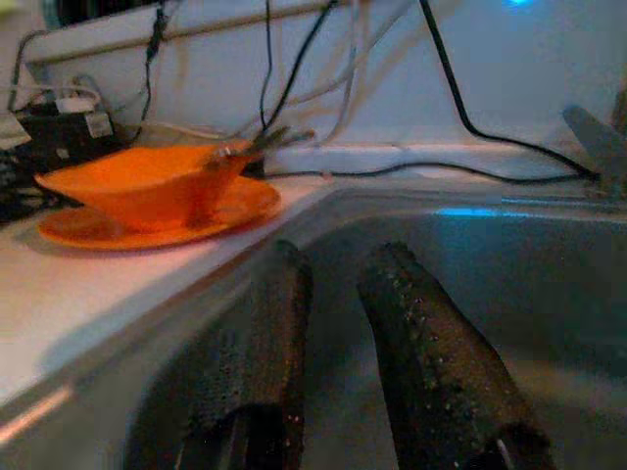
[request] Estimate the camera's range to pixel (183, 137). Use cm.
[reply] ~59.0 cm
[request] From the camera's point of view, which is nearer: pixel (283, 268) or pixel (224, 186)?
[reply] pixel (283, 268)
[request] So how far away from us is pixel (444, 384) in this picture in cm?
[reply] ~5.9 cm
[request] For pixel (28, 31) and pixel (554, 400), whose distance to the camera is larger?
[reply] pixel (28, 31)
